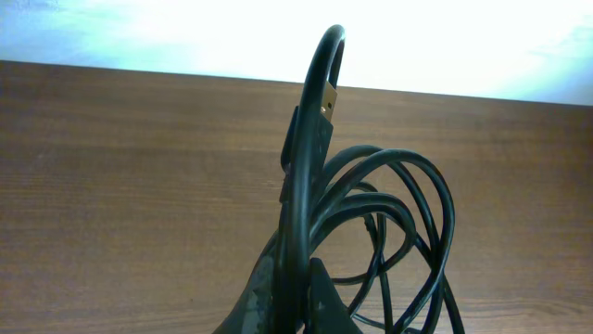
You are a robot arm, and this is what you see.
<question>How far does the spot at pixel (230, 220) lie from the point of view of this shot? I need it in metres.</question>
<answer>0.461</answer>
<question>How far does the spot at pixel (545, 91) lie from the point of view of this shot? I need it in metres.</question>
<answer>0.635</answer>
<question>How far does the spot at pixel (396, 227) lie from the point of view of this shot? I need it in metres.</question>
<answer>0.499</answer>
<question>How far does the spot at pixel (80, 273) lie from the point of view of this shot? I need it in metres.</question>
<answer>0.401</answer>
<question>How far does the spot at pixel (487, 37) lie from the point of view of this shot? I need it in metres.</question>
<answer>0.487</answer>
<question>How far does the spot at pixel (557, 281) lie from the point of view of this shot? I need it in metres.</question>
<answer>0.514</answer>
